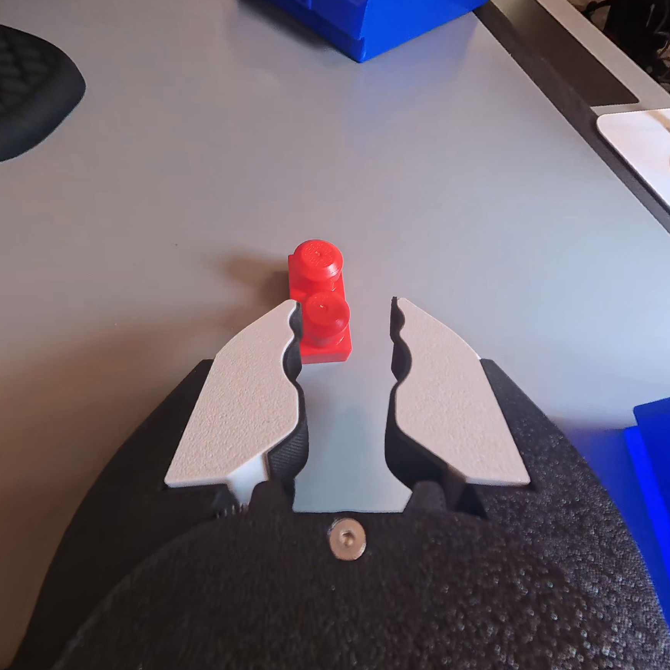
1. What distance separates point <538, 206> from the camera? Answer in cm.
Around 25.5 centimeters.
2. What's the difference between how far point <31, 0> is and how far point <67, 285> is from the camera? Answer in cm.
About 9.2 centimeters.
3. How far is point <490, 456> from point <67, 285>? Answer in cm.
Best guess: 22.4 centimeters.
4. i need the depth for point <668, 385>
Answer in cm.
Roughly 20.3 centimeters.
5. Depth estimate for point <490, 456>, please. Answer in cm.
It's about 6.6 centimeters away.
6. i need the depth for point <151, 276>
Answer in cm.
18.9 centimeters or so.
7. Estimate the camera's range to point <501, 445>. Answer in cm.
The depth is 6.8 centimeters.
